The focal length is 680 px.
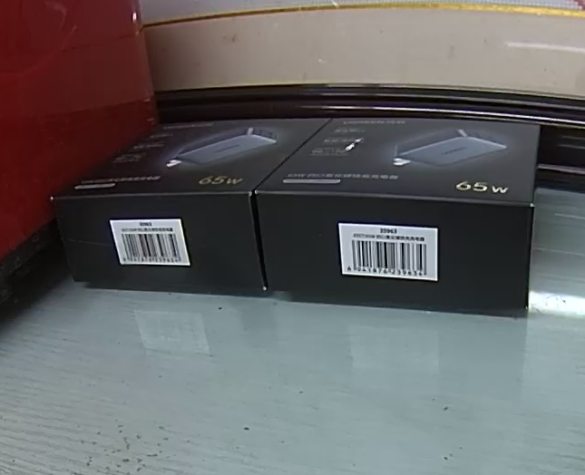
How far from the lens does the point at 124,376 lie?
242mm

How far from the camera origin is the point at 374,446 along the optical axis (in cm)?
19.0

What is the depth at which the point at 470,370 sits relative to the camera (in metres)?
0.217

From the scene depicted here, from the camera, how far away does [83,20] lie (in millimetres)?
318

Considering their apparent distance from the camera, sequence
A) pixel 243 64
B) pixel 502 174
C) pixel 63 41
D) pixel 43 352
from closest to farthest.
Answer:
pixel 502 174, pixel 43 352, pixel 63 41, pixel 243 64

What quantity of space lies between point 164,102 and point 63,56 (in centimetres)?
12.8

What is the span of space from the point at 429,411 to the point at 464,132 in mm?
140

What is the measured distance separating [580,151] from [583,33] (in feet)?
0.214

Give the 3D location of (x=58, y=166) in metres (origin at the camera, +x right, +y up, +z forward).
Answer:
(-0.112, 0.038, 0.311)

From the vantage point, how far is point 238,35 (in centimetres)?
41.0

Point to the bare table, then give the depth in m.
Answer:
[394,438], 0.192 m

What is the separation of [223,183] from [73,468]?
0.122 meters

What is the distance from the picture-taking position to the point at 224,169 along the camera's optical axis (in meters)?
0.284

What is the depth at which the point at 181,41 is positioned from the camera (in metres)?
0.428

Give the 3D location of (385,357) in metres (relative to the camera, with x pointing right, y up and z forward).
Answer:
(0.032, -0.041, 0.229)

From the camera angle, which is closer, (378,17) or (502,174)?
(502,174)

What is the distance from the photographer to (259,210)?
259 mm

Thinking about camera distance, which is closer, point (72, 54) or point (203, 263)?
point (203, 263)
